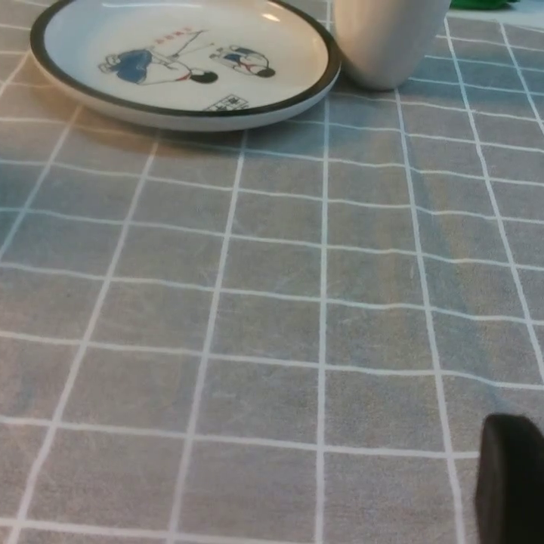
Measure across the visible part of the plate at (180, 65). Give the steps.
True size ≈ 18.1 cm
Opposite edges: (38, 65), (340, 65)
Size in the image = 340 - 38 = 302 px
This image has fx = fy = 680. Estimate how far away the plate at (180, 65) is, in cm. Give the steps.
Depth = focal length · true size / size in the image = 680 · 18.1 / 302 = 40.8 cm
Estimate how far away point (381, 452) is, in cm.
26.4
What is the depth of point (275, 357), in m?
0.291
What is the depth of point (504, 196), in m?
0.405
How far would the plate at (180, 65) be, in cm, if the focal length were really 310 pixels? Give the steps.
Depth = focal length · true size / size in the image = 310 · 18.1 / 302 = 18.6 cm
